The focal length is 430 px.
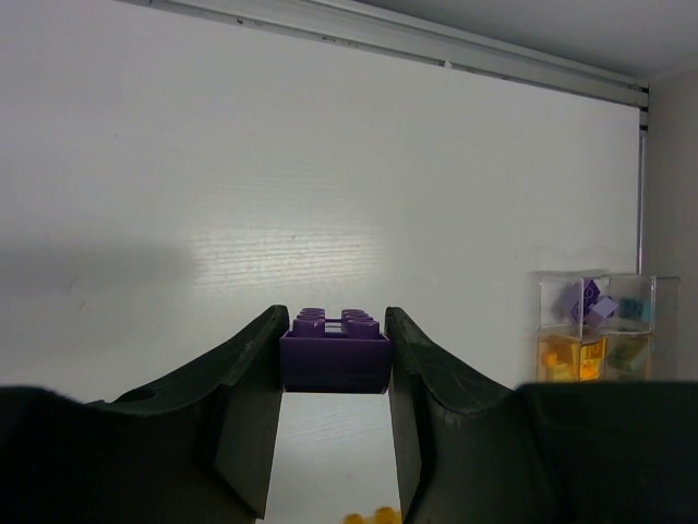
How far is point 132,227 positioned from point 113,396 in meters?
0.134

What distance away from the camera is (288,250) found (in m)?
0.394

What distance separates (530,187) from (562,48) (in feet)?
0.669

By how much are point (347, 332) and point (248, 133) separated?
0.297 metres

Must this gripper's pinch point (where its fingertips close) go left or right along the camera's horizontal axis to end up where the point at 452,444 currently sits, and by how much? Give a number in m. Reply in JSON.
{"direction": "right", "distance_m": 0.018}

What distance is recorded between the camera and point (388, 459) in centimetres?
45.9

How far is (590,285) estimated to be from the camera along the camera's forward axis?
569mm

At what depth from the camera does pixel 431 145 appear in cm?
46.4

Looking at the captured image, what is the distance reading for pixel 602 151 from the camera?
0.607 metres

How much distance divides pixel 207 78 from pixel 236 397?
1.117 feet

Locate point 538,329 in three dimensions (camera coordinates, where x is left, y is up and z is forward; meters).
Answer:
(-0.246, -0.081, 0.561)

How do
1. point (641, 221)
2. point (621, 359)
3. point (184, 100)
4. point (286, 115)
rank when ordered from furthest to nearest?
point (641, 221) > point (621, 359) > point (286, 115) > point (184, 100)

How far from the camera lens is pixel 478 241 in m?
0.503

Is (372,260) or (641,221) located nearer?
(372,260)

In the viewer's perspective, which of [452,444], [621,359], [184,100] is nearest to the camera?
[452,444]

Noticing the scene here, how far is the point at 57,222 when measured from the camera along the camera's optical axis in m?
0.310

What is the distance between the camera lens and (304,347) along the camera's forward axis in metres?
0.116

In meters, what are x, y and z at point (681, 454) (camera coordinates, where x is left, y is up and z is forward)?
(-0.024, -0.013, 0.030)

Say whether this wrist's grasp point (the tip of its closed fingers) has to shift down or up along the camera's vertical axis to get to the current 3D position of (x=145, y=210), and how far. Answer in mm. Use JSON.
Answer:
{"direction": "up", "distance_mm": 62}

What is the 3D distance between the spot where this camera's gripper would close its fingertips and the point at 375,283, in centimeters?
29.2

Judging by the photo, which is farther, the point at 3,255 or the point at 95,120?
the point at 95,120

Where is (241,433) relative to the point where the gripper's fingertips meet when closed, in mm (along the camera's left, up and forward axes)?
(17, -18, -60)

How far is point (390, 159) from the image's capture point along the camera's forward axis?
441mm

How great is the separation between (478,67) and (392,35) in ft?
0.398

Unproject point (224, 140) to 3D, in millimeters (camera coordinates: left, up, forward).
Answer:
(109, 109, 363)

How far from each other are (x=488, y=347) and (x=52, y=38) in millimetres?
511

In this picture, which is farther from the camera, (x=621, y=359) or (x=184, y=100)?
(x=621, y=359)
